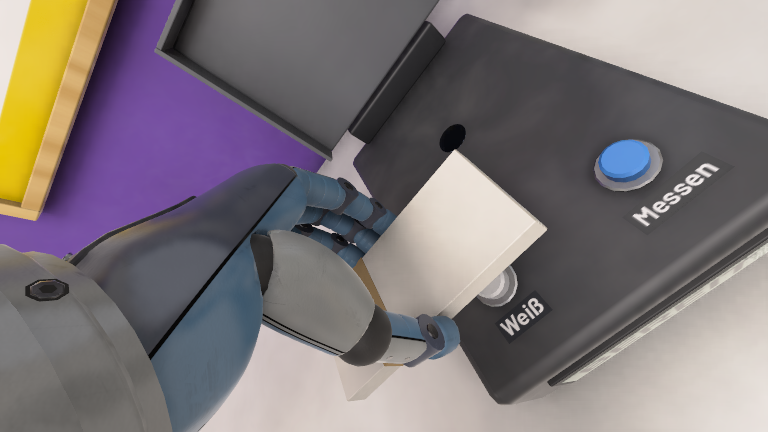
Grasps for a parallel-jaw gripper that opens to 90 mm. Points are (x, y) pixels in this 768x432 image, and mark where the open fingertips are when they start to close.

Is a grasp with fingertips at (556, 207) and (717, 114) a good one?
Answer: Yes

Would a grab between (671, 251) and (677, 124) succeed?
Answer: No

